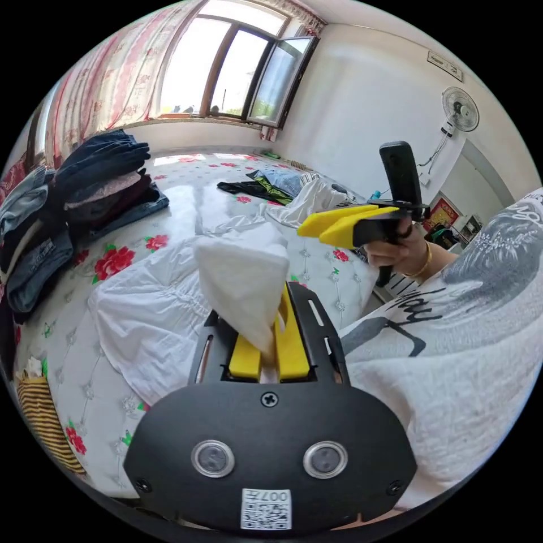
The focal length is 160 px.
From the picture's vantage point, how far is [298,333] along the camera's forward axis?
0.08 meters

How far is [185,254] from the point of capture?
18.75 inches

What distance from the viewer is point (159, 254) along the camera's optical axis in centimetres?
44.7

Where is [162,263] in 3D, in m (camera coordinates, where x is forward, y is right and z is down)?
(0.430, -0.349, -0.039)

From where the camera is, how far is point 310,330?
0.08m

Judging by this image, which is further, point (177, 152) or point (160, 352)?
point (177, 152)

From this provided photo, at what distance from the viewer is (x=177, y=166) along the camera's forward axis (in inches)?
39.90

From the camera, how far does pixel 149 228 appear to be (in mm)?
505

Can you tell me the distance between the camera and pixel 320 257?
666 millimetres

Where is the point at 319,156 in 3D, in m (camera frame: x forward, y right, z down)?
(1.736, 0.635, -1.595)

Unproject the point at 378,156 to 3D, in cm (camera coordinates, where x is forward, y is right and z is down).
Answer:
(126.8, 121.5, -135.9)

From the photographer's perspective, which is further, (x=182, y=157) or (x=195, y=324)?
(x=182, y=157)

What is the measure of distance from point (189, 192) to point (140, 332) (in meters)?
0.77

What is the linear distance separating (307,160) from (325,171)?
1.063 feet

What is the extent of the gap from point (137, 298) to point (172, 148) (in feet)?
5.96

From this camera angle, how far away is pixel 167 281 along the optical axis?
0.40 meters

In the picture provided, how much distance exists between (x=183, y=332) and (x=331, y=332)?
0.37 m

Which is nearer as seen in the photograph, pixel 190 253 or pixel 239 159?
pixel 190 253

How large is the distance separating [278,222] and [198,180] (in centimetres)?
64.9

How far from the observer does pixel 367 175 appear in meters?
1.48

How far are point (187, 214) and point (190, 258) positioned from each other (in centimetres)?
29.1

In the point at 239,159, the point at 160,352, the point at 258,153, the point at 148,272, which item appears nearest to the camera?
the point at 160,352

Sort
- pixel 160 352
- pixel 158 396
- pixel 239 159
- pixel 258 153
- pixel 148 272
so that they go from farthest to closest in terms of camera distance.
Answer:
pixel 258 153 → pixel 239 159 → pixel 148 272 → pixel 160 352 → pixel 158 396
